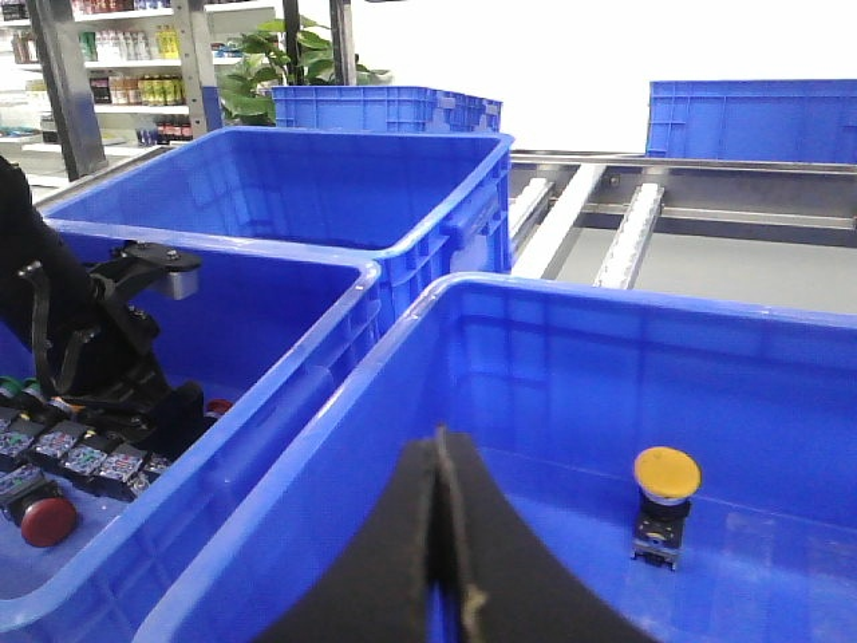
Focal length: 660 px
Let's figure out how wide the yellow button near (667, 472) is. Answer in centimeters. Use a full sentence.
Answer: From the image, the width of the yellow button near (667, 472) is estimated at 3.8 cm.
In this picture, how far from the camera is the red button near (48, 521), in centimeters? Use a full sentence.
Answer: The estimated depth of the red button near (48, 521) from the camera is 50.0 cm.
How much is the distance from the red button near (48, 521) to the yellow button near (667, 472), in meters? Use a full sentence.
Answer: A string stretched from the red button near (48, 521) to the yellow button near (667, 472) would measure 0.445 m.
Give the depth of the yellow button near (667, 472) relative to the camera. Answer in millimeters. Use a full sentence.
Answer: The camera is separated from the yellow button near (667, 472) by 403 mm.
